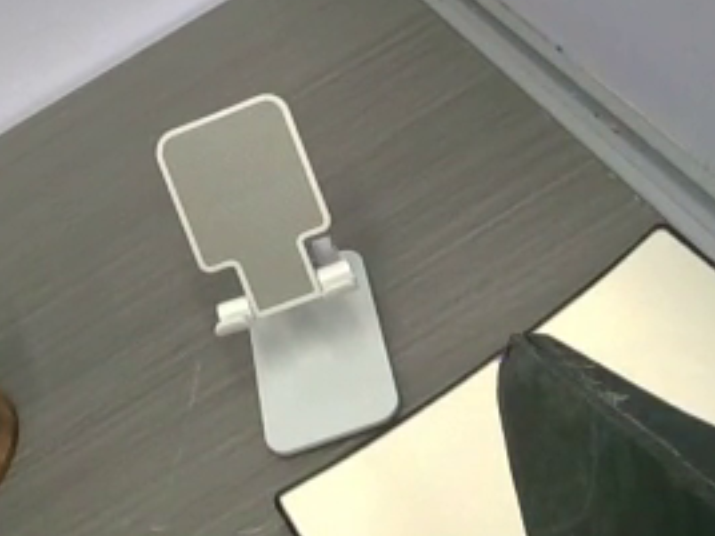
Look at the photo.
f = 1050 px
How far back from the lens is the empty white stand @ (289, 294)?
A: 154cm
B: 48cm
C: 27cm
D: 86cm
=> B: 48cm
What's the camera depth reading for the spot at (233, 246)?
A: 26cm
B: 48cm
=> B: 48cm
Would you say the spot at (332, 422) or the spot at (12, 57) is farther from the camera?
A: the spot at (332, 422)
B: the spot at (12, 57)
=> B: the spot at (12, 57)
Find the distance between the spot at (326, 100) and the empty white stand @ (289, 294).
A: 37cm
B: 21cm
=> B: 21cm
what is distance of the spot at (310, 185) to the camera
A: 81cm
B: 141cm
C: 245cm
D: 47cm
=> D: 47cm
Please report the distance between the lens and the spot at (326, 100).
A: 65cm
B: 36cm
=> A: 65cm
Less than 150cm from the camera: is that where the spot at (124, 166) is?
A: No
B: Yes
=> B: Yes
